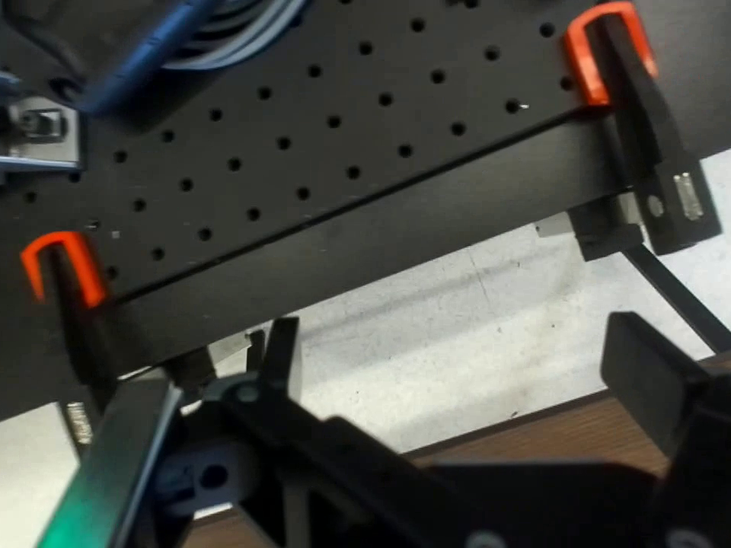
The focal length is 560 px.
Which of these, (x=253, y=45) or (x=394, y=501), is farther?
(x=253, y=45)

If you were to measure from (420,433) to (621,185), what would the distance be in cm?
95.7

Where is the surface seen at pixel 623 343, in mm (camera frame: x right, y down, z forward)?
(68, 18, 148)

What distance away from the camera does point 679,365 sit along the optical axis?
124mm

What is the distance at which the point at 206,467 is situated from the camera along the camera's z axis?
0.10 m

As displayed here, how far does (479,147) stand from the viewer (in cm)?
26.6

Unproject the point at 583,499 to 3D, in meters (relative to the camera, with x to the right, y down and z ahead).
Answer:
(0.034, 0.035, 0.086)

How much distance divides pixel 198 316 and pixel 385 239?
0.11m

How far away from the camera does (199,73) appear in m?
0.27

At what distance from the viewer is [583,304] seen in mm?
1107

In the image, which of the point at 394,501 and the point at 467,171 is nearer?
the point at 394,501

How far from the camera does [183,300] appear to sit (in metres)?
0.29

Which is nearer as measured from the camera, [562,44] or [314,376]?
[562,44]

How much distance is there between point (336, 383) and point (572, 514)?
3.609ft

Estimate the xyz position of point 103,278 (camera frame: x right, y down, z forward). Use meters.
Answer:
(-0.134, 0.002, 0.284)

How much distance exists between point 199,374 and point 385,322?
0.80 metres

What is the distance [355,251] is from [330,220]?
0.02m

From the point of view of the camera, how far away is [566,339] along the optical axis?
111.9 centimetres

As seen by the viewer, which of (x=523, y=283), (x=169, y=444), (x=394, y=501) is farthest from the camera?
(x=523, y=283)

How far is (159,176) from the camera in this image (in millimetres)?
279

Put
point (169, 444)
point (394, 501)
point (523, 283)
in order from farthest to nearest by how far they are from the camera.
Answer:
1. point (523, 283)
2. point (169, 444)
3. point (394, 501)

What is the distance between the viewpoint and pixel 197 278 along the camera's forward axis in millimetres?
290

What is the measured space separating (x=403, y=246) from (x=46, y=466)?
115.5cm
